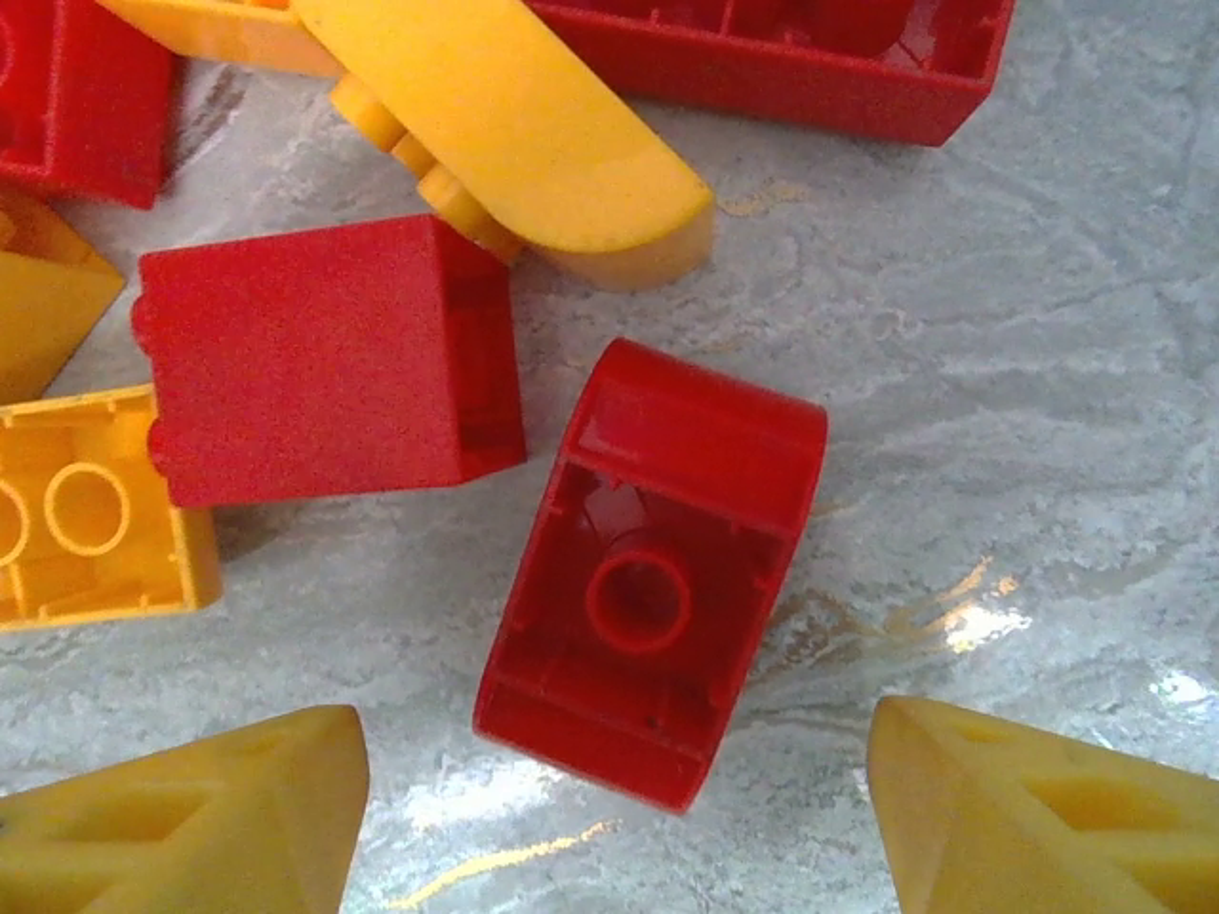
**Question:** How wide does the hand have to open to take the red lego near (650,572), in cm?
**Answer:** 3.2 centimetres

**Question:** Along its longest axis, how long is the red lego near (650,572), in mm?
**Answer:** 59 millimetres

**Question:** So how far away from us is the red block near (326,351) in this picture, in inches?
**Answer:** 3.4 inches

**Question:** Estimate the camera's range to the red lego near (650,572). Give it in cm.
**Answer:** 10.4 centimetres

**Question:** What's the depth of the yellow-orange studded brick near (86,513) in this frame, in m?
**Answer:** 0.106 metres

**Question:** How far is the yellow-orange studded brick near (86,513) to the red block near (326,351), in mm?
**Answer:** 50 millimetres

